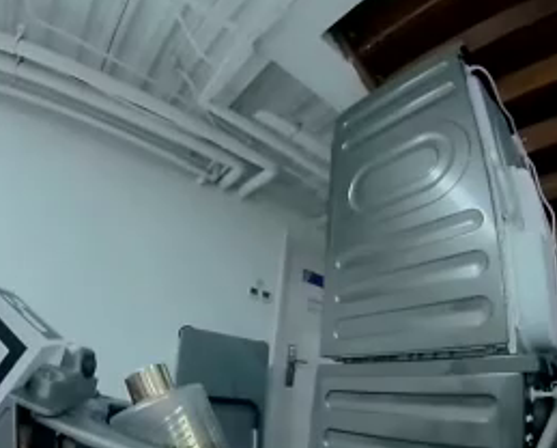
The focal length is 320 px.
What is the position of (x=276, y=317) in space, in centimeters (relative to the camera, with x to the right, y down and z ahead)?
(-2.5, 73.1, 248.9)

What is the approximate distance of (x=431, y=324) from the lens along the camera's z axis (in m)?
0.576

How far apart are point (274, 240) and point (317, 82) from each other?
1362 mm

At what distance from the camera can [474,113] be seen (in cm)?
70.4

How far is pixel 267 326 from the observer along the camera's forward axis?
2416mm

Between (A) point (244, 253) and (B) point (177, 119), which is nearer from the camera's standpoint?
(B) point (177, 119)

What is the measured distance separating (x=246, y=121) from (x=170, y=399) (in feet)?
6.748

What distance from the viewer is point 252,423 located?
5.945 feet

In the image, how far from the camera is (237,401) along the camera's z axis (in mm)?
1822

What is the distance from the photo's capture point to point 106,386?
63.09 inches

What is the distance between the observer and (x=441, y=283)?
1.953ft

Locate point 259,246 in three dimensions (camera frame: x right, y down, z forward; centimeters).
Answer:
(-15.9, 17.9, 265.4)

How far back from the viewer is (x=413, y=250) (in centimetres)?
68.2

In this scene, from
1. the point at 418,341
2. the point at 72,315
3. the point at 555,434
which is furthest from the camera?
the point at 72,315

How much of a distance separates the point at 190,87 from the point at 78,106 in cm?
73.5

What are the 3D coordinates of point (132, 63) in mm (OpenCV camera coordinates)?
(-954, -1069, 2060)

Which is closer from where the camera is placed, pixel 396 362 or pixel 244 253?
pixel 396 362

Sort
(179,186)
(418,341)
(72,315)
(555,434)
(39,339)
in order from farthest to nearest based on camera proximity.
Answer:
(179,186) > (72,315) > (418,341) > (555,434) > (39,339)

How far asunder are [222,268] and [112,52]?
1625mm

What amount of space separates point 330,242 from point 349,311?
0.226 m

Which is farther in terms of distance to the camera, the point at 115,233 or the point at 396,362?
the point at 115,233

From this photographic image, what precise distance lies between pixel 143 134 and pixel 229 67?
0.870 m

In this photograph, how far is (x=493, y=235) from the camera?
54.9cm
